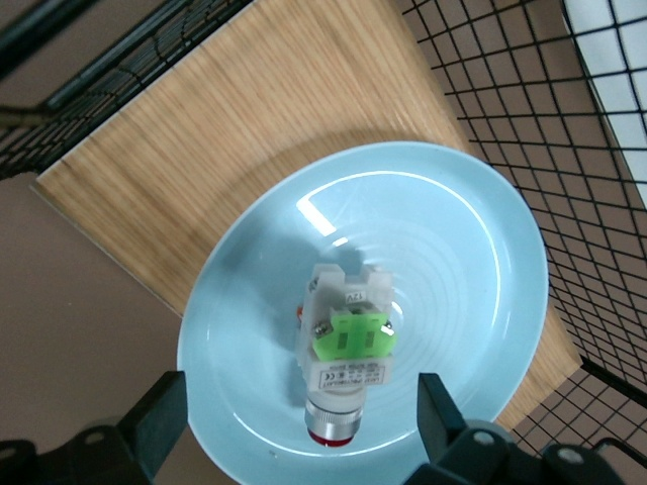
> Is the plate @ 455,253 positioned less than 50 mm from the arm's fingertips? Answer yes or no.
no
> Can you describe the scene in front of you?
A light blue plate sits on a wood-grain board, holding a white and green electrical component with a metal collar and a red end. Black wire mesh stands on both sides over a brownish surface. Two black gripper fingers reach in from the bottom of the view.
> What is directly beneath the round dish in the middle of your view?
A light wooden board
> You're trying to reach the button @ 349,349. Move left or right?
right
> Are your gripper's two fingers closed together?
No, they are spread apart.
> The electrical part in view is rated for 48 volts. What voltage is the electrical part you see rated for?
It is rated for 48 volts.
